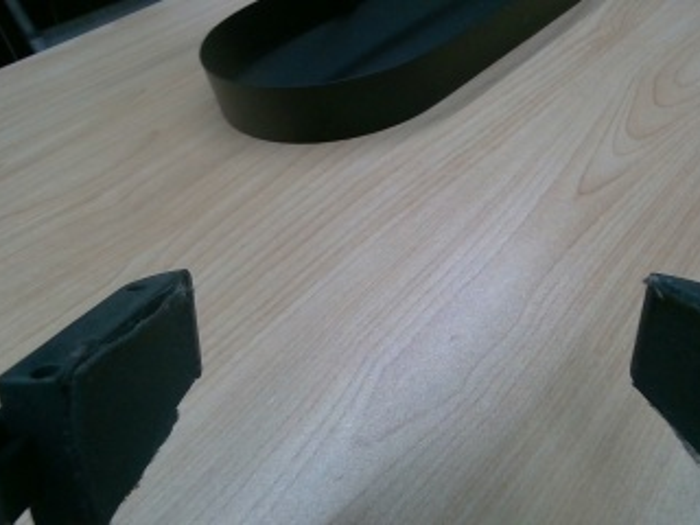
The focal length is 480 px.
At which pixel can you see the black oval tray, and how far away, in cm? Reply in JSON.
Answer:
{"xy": [344, 66], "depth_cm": 29.5}

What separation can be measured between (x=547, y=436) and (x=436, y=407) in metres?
0.031

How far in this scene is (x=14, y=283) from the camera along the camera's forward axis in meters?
0.211

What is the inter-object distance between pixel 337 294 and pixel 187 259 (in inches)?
2.79

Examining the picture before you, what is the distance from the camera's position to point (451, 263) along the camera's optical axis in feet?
0.565

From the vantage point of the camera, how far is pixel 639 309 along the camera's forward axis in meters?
0.145

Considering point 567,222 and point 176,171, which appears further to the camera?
point 176,171

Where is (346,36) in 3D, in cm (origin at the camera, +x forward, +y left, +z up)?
(32.6, 0.2, 15.6)

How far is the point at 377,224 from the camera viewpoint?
19.4 cm

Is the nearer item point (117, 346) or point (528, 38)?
point (117, 346)

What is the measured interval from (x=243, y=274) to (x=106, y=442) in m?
0.123

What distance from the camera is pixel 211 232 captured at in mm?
210

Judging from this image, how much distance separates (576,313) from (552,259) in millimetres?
24

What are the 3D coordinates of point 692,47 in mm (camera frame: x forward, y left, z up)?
(244, -183, 115)

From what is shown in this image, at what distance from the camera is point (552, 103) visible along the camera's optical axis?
0.758 ft

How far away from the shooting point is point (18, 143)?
308mm

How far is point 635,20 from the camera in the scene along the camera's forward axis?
0.900 ft
